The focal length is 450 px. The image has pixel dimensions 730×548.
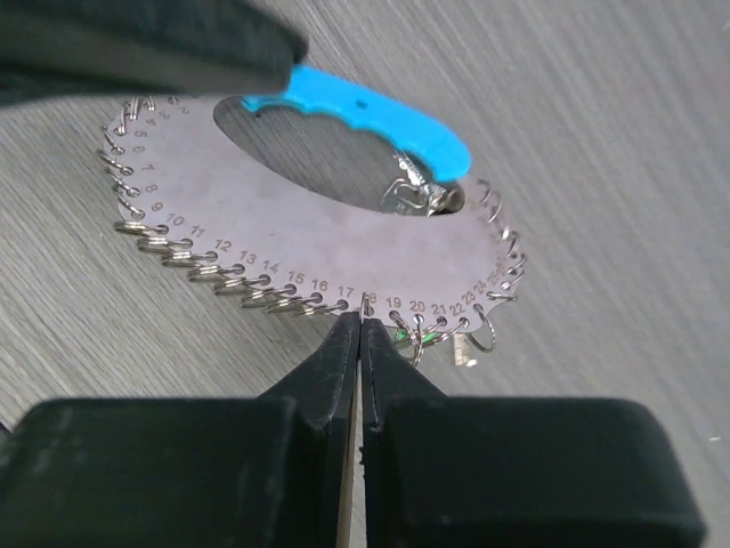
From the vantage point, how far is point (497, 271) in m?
0.189

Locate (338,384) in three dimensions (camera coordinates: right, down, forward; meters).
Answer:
(-0.006, 0.022, 0.087)

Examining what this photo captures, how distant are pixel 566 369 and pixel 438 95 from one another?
16.6 cm

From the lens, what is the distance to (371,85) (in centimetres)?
22.2

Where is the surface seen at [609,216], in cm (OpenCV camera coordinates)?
(13.8, -3.3, 25.3)

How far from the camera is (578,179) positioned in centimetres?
24.8

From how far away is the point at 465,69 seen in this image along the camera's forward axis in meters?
0.231

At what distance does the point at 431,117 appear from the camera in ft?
0.750

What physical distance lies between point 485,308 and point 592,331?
0.115 metres

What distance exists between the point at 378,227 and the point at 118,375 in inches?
5.42

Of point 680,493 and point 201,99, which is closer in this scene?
point 680,493

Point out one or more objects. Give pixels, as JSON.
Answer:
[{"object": "keyring", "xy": [286, 228]}]

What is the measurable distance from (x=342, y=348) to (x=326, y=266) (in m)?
0.063

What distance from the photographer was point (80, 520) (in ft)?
0.096

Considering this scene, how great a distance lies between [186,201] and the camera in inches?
6.41

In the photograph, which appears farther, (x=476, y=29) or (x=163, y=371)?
(x=476, y=29)

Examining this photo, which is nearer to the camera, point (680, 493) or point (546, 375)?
point (680, 493)

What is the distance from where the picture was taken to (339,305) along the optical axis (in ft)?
0.525
